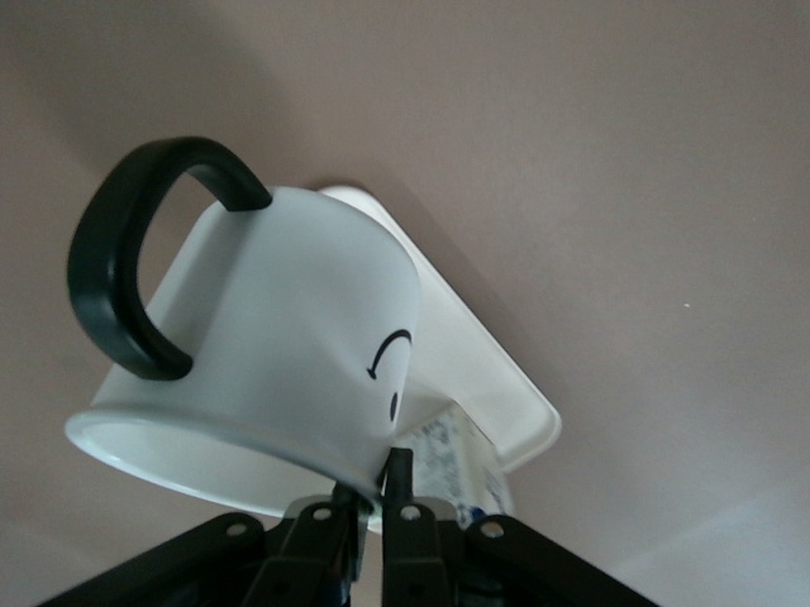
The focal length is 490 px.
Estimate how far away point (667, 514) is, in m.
0.538
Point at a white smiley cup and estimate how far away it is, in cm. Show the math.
Location: (248, 395)
Opposite edges: (68, 283), (405, 371)
Apparent size = sqrt((405 - 68)^2 + (371 - 283)^2) = 348 px
Real size ≈ 9.3 cm
Depth = focal length * real size / apparent size = 490 * 9.3 / 348 = 13.1 cm
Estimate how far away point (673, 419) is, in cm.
46.9
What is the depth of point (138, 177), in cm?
11.0
